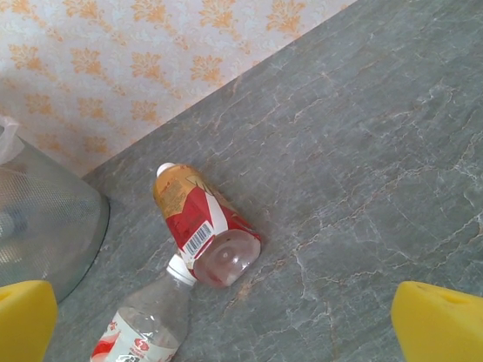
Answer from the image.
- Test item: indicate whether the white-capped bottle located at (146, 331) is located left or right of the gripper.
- Left
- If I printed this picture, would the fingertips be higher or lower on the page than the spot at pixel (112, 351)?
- Higher
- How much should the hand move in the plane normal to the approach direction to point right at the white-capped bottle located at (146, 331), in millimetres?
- Left: 67 mm; down: 183 mm
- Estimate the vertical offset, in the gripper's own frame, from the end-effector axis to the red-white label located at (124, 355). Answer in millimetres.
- Down: 199 mm
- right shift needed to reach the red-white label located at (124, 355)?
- Nope
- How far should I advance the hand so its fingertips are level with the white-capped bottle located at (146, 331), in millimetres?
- About 135 mm
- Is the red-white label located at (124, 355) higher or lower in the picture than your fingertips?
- Lower
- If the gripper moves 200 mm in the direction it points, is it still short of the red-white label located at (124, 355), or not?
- Nope
